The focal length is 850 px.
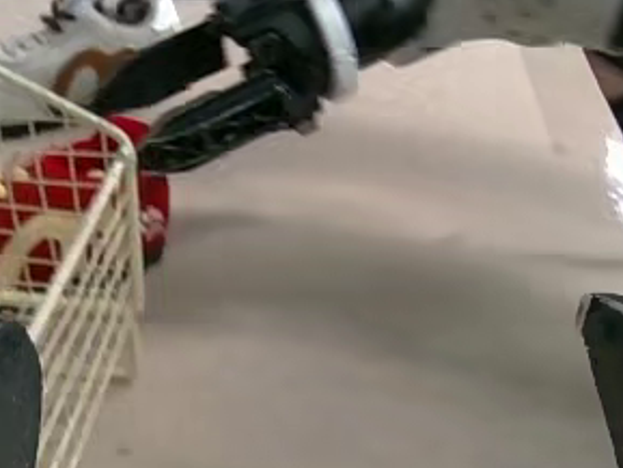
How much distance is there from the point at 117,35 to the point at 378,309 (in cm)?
23.1

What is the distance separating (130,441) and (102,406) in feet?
0.074

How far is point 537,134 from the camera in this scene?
0.526 metres

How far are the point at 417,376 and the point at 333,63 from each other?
0.435ft

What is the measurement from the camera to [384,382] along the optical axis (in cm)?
34.8

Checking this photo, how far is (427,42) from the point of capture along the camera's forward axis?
381 millimetres

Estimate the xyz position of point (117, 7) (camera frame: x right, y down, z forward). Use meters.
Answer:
(-0.115, -0.134, 0.498)

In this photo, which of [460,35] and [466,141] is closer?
[460,35]

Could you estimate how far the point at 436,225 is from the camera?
0.444m

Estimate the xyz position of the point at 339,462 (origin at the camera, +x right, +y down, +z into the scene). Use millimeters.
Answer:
(10, 84, 313)

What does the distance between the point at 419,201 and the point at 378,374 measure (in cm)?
13.5

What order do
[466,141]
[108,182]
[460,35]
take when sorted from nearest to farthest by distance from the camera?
1. [108,182]
2. [460,35]
3. [466,141]

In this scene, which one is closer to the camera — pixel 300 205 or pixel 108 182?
pixel 108 182

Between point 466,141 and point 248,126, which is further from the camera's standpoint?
point 466,141

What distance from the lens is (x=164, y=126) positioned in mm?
365

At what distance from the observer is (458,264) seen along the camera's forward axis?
417mm

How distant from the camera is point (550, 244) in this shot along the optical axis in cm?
43.6

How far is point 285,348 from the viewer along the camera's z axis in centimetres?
36.1

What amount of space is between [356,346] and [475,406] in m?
0.056

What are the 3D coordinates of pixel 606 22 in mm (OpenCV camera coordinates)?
(115, -83, 351)

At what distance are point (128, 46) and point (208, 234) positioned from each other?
0.140 m

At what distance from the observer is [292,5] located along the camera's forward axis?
35.3cm

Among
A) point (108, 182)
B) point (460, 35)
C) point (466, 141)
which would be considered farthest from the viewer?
point (466, 141)
